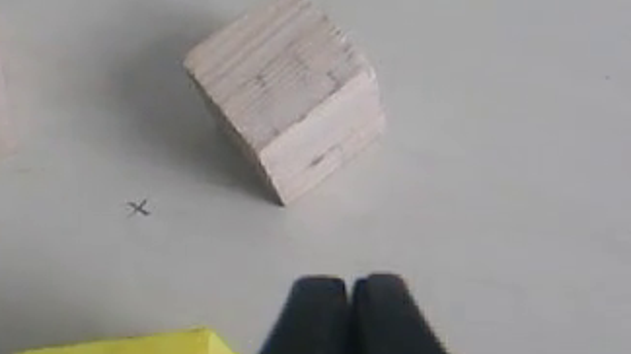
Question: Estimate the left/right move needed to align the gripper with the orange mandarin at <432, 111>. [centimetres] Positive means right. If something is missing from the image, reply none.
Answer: none

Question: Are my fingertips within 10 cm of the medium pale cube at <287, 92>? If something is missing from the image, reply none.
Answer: no

